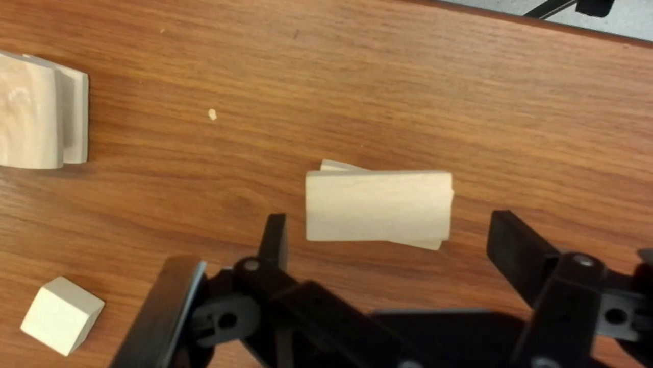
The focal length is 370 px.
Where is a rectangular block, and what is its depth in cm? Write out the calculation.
Position in the image: (379, 205)
Edges: (306, 206), (450, 205)
Apparent span = sqrt((450 - 306)^2 + (206 - 205)^2) = 144 px
True span: about 6.7 cm
Distance from the camera = focal length * true span / apparent span = 370 * 6.7 / 144 = 17.2 cm
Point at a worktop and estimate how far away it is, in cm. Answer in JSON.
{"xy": [178, 76], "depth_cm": 20.0}
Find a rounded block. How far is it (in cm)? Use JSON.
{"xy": [28, 112], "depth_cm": 17.8}
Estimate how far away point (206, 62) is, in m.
0.198
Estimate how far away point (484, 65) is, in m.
0.192
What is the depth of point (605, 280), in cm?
11.0
